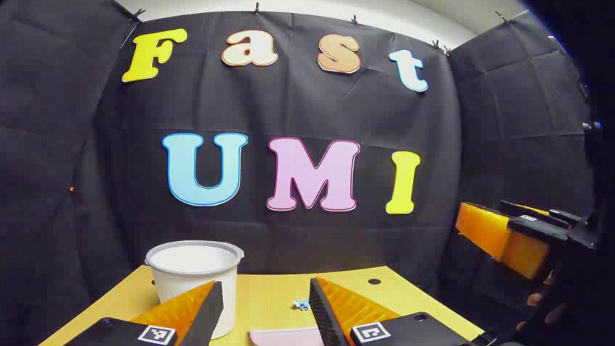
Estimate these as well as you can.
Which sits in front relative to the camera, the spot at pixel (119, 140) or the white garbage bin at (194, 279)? In the depth comparison of the spot at pixel (119, 140) and the white garbage bin at (194, 279), the closer one is the white garbage bin at (194, 279).
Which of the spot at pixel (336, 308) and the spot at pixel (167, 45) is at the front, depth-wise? Of the spot at pixel (336, 308) and the spot at pixel (167, 45), nearest the camera position is the spot at pixel (336, 308).
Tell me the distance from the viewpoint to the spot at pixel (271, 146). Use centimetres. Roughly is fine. The camera's distance to the spot at pixel (271, 146) comes out to 85 centimetres.
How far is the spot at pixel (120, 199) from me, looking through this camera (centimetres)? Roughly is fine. Seen from the camera, the spot at pixel (120, 199) lies at a depth of 69 centimetres.
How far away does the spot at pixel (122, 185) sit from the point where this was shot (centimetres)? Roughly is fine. The spot at pixel (122, 185) lies at roughly 70 centimetres from the camera.
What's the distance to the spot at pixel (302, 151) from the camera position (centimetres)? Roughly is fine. The z-distance from the camera to the spot at pixel (302, 151) is 88 centimetres.
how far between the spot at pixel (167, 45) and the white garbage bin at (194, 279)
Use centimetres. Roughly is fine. Measured in 3D, the distance from the spot at pixel (167, 45) to the white garbage bin at (194, 279) is 107 centimetres.
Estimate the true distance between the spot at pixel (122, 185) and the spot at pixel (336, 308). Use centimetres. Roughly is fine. Straight-line distance, the spot at pixel (122, 185) to the spot at pixel (336, 308): 95 centimetres.
